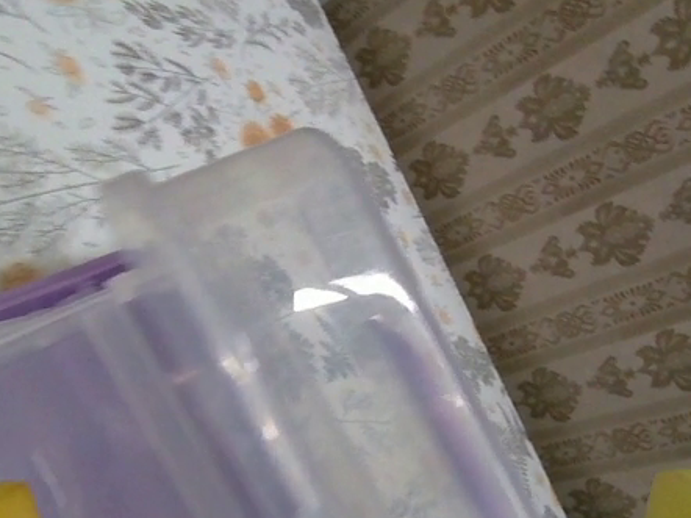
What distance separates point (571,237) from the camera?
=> Approx. 63.6 centimeters.
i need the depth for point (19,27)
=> Approx. 34.8 centimeters.
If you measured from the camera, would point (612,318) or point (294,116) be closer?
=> Point (294,116).
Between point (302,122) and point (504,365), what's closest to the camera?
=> Point (302,122).
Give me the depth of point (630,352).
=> Approx. 63.3 centimeters.
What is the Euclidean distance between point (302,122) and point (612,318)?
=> Approx. 37.4 centimeters.
